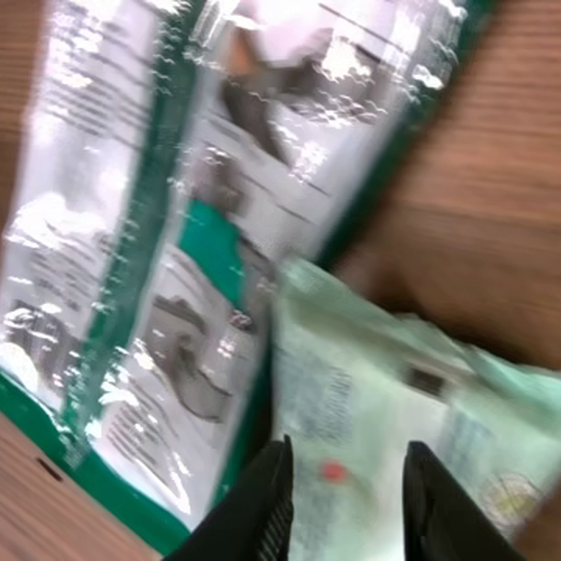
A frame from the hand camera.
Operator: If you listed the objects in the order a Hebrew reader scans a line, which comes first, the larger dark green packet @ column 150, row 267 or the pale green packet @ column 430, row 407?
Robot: the pale green packet
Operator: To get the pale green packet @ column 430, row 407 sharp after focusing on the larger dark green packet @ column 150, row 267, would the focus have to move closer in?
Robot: yes
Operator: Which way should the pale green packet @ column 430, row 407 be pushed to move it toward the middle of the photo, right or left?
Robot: left
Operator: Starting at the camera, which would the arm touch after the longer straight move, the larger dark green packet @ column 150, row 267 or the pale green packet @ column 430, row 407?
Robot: the larger dark green packet
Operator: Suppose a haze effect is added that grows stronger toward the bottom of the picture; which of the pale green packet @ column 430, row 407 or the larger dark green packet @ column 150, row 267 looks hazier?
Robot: the pale green packet
